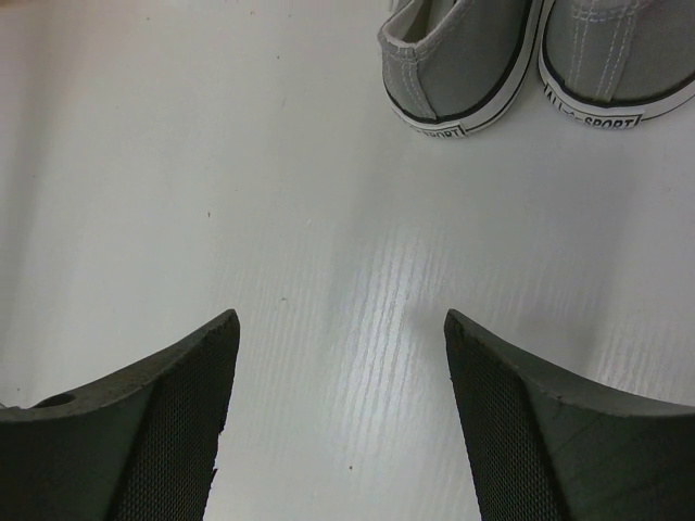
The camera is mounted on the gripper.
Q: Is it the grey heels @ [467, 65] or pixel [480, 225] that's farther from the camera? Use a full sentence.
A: Of the grey heels @ [467, 65] and pixel [480, 225], the one farther from the camera is pixel [480, 225].
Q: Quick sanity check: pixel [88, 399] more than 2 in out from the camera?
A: Yes.
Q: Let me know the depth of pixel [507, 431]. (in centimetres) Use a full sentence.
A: From the viewpoint of this photo, pixel [507, 431] is 9.1 cm away.
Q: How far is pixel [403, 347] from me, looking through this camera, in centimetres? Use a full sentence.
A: Looking through the camera, pixel [403, 347] is about 21.3 cm away.
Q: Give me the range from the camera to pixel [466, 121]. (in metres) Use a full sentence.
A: The estimated depth of pixel [466, 121] from the camera is 0.188 m.
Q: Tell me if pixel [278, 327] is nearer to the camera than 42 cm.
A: Yes.
